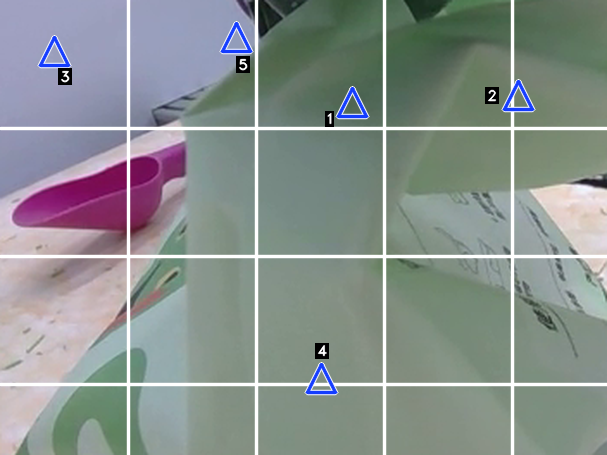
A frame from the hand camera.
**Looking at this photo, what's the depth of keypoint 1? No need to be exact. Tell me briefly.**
3 in from the camera.

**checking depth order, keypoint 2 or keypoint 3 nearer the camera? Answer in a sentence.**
It looks like keypoint 2 is nearer.

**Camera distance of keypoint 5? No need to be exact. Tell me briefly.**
39 in.

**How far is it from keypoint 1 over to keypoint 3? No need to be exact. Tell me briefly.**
Estimated: 34 in.

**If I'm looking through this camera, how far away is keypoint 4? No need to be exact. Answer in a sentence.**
It's roughly 3 in from the lens.

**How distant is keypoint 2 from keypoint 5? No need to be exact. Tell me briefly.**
Estimated: 37 in.

